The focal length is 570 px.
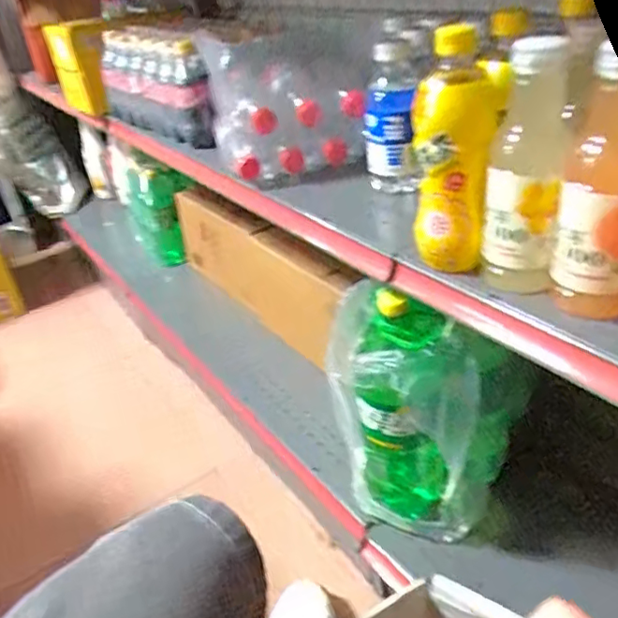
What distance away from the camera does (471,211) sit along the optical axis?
1.633 feet

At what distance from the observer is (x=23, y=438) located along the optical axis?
1.295 meters

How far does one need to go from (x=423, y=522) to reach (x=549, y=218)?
0.453 m

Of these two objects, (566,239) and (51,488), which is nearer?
(566,239)

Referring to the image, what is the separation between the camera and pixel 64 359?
1537mm

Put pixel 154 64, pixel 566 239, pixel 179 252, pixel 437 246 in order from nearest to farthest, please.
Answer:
1. pixel 566 239
2. pixel 437 246
3. pixel 154 64
4. pixel 179 252

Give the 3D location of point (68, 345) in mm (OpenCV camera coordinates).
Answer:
(-658, 99, 1556)

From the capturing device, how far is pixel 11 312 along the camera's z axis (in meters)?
1.613

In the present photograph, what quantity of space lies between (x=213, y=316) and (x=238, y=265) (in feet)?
0.911

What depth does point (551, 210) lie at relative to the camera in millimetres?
454

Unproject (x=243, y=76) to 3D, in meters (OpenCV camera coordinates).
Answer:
(-0.095, -0.341, 0.833)

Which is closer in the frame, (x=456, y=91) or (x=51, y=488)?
(x=456, y=91)

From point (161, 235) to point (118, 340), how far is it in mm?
293

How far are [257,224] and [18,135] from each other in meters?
1.235

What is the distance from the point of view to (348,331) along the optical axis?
2.453 ft

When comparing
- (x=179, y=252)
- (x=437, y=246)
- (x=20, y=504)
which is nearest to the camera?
(x=437, y=246)

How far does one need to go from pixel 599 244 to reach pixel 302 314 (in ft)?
2.998

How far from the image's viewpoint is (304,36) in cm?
92.0

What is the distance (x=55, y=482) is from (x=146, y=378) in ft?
1.005

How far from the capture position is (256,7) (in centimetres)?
111.8

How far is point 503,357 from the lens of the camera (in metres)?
0.689

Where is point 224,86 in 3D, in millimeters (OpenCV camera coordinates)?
(-124, -326, 834)

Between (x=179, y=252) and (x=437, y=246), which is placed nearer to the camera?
(x=437, y=246)
